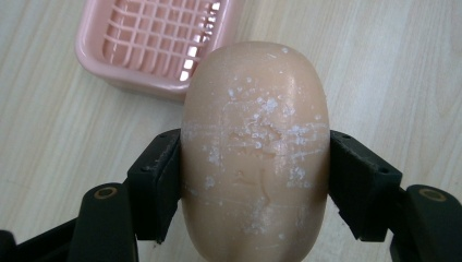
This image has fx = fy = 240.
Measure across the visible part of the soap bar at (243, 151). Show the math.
Physical span ≈ 5.1 cm
Opposite edges: (182, 151), (328, 151)
Span in the image = 328 − 182 = 146 px
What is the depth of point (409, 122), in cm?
15.5
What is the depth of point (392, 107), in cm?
15.6
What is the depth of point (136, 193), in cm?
6.8
